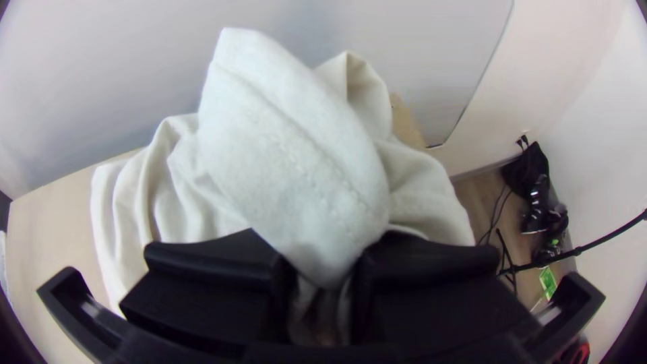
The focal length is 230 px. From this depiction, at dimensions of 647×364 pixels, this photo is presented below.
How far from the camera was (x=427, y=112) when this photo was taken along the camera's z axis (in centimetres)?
48.8

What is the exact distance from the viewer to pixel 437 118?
520 mm

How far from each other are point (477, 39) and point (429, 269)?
451 mm

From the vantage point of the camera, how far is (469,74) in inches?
15.76

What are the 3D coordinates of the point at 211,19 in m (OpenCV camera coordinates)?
(-0.138, -0.165, 0.223)

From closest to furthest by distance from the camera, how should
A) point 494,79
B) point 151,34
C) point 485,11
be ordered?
point 151,34, point 485,11, point 494,79

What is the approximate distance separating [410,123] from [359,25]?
6.63 inches

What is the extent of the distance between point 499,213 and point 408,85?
3.445 feet

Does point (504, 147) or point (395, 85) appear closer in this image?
point (395, 85)

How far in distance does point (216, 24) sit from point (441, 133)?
58.5cm

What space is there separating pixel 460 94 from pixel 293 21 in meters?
0.403

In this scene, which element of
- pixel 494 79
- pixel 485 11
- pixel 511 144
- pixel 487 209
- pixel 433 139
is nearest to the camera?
pixel 485 11

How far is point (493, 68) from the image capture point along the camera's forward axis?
38.4 cm

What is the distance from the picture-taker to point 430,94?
0.436 metres

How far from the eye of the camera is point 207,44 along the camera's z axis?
0.251 meters

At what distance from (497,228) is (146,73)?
143.4cm

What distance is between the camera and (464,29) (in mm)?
298

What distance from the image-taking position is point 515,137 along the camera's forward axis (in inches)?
29.79

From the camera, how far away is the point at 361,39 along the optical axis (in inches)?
11.81

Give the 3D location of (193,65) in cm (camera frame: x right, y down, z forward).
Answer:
(-18.1, -12.5, 26.9)

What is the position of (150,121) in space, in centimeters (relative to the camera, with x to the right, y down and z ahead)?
(-30.7, -5.8, 32.4)

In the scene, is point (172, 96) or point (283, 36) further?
point (172, 96)
